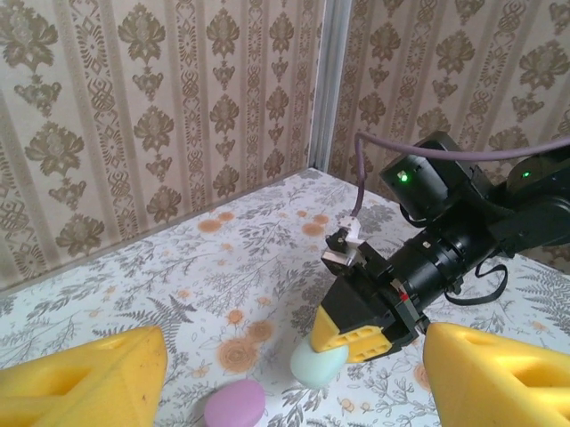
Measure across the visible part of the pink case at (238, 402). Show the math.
Real size ~ 5.5 cm
Edges: (207, 402), (264, 402)
Size in pixels = 264 - 207 = 57 px
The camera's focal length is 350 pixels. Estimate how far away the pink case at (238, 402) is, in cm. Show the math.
Distance = focal length * real size / size in pixels = 350 * 5.5 / 57 = 33.8 cm
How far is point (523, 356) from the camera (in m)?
0.069
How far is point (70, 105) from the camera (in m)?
0.446
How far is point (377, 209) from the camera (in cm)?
70.2
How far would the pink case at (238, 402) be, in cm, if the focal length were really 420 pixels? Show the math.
Distance = focal length * real size / size in pixels = 420 * 5.5 / 57 = 40.5 cm
